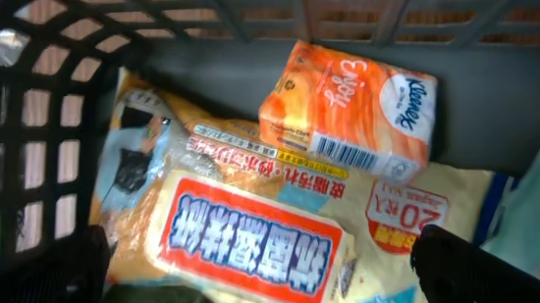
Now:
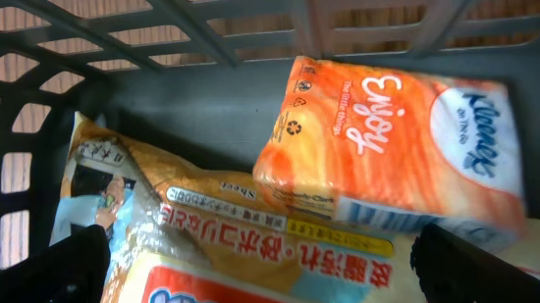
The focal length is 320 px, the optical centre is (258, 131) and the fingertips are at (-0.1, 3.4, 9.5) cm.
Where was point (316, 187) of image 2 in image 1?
[299, 124]
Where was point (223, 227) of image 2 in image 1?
[233, 153]
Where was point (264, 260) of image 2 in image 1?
[260, 176]
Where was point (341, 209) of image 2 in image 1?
[313, 141]
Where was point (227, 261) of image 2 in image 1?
[234, 176]
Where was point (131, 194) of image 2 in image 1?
[166, 128]
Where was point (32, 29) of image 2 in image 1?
[109, 4]
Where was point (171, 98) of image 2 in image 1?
[194, 63]
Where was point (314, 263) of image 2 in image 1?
[294, 180]
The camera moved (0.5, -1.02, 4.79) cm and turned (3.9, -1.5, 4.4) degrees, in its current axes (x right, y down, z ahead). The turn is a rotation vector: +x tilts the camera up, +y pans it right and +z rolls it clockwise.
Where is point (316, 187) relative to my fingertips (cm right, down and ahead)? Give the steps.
Same point in image 1: (299, 124)
Lens distortion: small
With the camera's turn undone = (299, 124) rotated by (-3.9, 1.5, -4.4) degrees = (308, 142)
Shift in y = 142 - 187 = -45 px
Pixels from centre = 142 - 131 = 11 px
Depth = (focal length * move down - pixels from centre * move ahead) / shift = (320 * (-1.02) - 11 * 4.79) / (-45) = (-326.4 - 52.69) / (-45) = -379.09 / (-45) = 8.4 cm
Right of the camera = (x - centre x) * depth / focal length = (316 - 258) * 8.4 / 320 = 1.5 cm
Down from the camera = (y - centre y) * depth / focal length = (187 - 131) * 8.4 / 320 = 1.5 cm
From the fingertips = (right, down, depth) - fingertips = (1.5, 1.5, 8.4) - (-0.1, 3.4, 9.5) = (1.6, -1.9, -1.1) cm
Would the fingertips close on that exact spot? no
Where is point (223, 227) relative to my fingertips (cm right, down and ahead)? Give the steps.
Same point in image 1: (233, 153)
Lens distortion: small
With the camera's turn undone = (233, 153) rotated by (-3.9, 1.5, -4.4) degrees = (244, 176)
Shift in y = 176 - 227 = -51 px
Pixels from centre = 176 - 131 = 45 px
Depth = (focal length * move down - pixels from centre * move ahead) / shift = (320 * (-1.02) - 45 * 4.79) / (-51) = (-326.4 - 215.55) / (-51) = -541.95 / (-51) = 10.6 cm
Right of the camera = (x - centre x) * depth / focal length = (223 - 258) * 10.6 / 320 = -1.2 cm
Down from the camera = (y - centre y) * depth / focal length = (227 - 131) * 10.6 / 320 = 3.2 cm
From the fingertips = (right, down, depth) - fingertips = (-1.2, 3.2, 10.6) - (-0.1, 3.4, 9.5) = (-1.1, -0.2, 1.1) cm
Would the fingertips close on that exact spot? maybe
